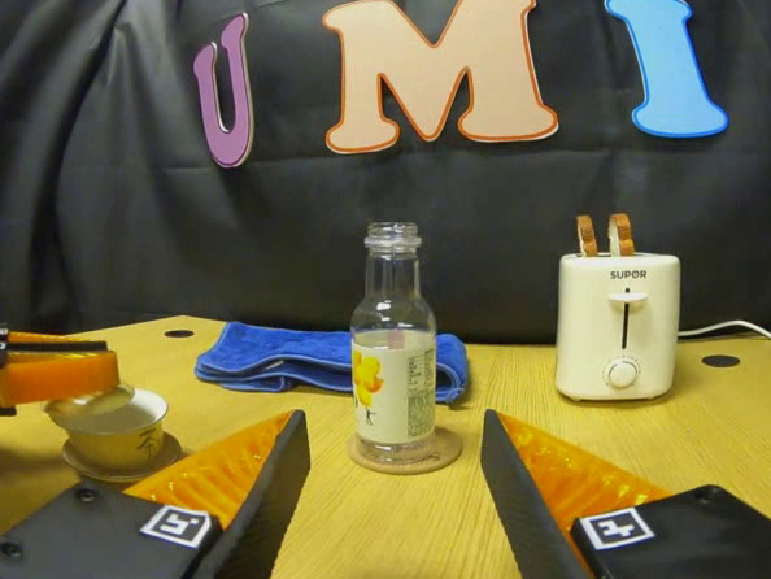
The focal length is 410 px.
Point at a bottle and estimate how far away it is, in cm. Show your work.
Position in the image: (390, 317)
Edges: (352, 345), (433, 342)
Size in pixels = √((433 − 352)² + (345 − 342)²) = 81 px
Actual size ≈ 5.5 cm
Distance from the camera = focal length × actual size ÷ size in pixels = 410 × 5.5 ÷ 81 = 27.8 cm
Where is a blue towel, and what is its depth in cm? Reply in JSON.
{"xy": [264, 360], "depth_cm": 42.8}
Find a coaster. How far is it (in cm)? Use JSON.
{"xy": [441, 444], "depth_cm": 30.3}
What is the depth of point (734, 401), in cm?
29.1
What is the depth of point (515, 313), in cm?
61.1
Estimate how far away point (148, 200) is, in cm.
81.3
